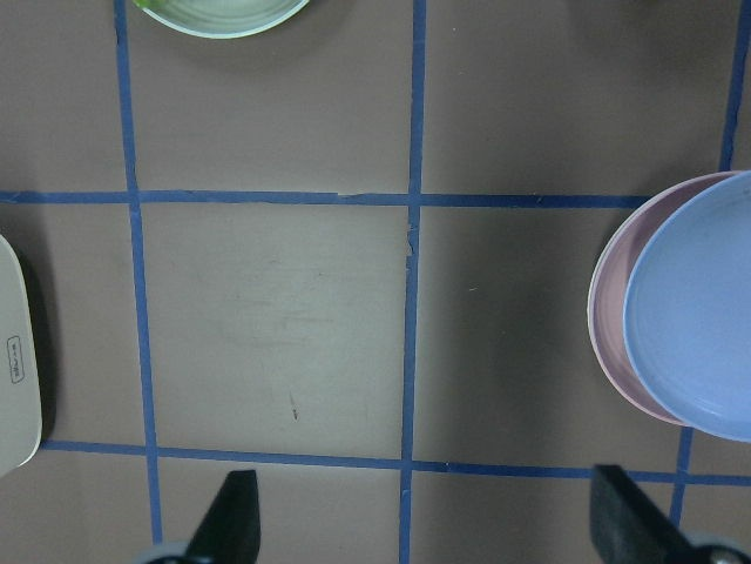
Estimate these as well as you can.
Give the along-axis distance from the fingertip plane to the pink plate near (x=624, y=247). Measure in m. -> Approximately 0.278 metres.
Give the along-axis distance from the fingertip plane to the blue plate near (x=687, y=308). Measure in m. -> Approximately 0.288 metres.
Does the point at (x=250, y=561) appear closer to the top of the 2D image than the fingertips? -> No.
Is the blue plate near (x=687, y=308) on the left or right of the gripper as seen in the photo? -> right
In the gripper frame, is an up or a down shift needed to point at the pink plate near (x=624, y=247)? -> The gripper should go up.
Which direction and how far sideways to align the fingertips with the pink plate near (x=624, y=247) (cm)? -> 17.9 centimetres right, approximately.
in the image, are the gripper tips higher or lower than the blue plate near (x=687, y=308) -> In the image, the gripper tips appear lower than the blue plate near (x=687, y=308).
